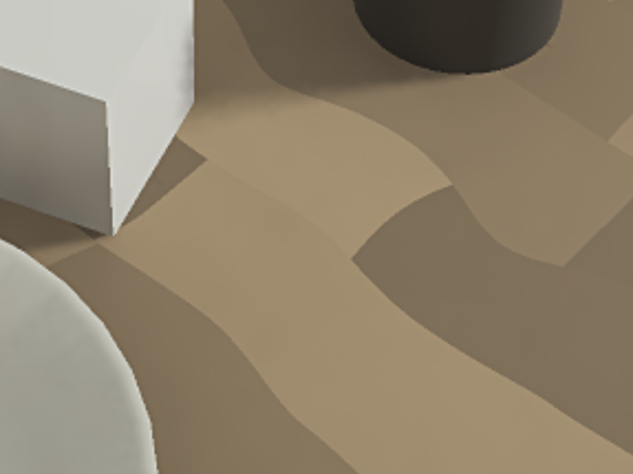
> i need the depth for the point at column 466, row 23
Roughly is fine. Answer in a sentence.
The distance between the lens and the point at column 466, row 23 is 613 mm.
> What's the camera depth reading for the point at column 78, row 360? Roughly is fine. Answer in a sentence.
From the lens, the point at column 78, row 360 is about 534 mm away.
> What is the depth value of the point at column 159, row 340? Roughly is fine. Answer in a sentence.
The distance from the camera to the point at column 159, row 340 is 564 mm.
